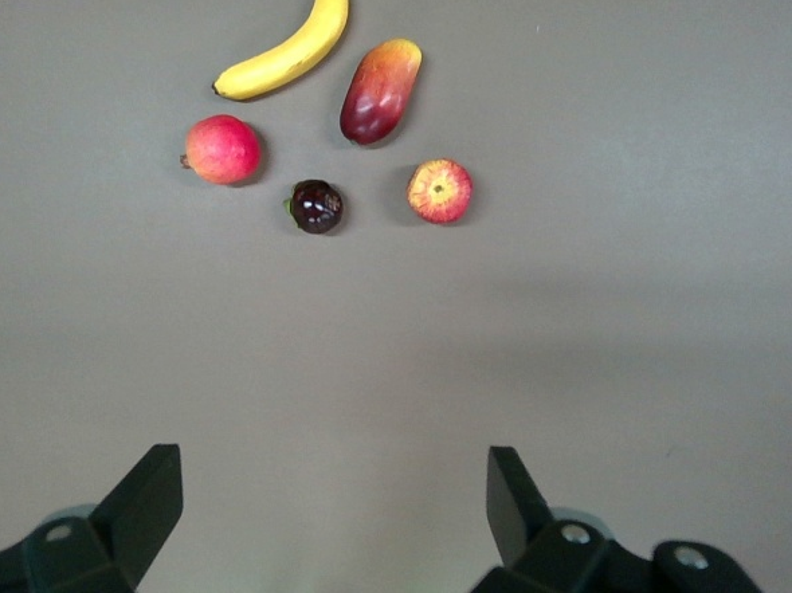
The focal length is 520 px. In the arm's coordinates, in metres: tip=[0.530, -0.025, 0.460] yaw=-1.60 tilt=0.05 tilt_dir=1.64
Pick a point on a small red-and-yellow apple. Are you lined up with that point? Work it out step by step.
Small red-and-yellow apple: at (440, 183)
Spot straight below the gripper: (379, 291)
Error right in the picture ≈ 0.068 m
Error up in the picture ≈ 0.122 m
Picture right, in the arm's axes = (cos(yaw), sin(yaw)) = (cos(-1.60), sin(-1.60)) = (-0.029, -1.000)
Picture up, in the arm's axes = (-sin(yaw), cos(yaw)) = (1.000, -0.029)
Move = error right * picture right + error up * picture up = 0.068 * (-0.029, -1.000) + 0.122 * (1.000, -0.029) = (0.120, -0.072) m
New position = tip + move = (0.530, -0.025) + (0.120, -0.072) = (0.650, -0.097) m
Distance to move = sqrt(0.120^2 + (-0.072)^2) = 0.140 m
Lined up (within 0.02 m)? 0.140 >= 0.02, so no
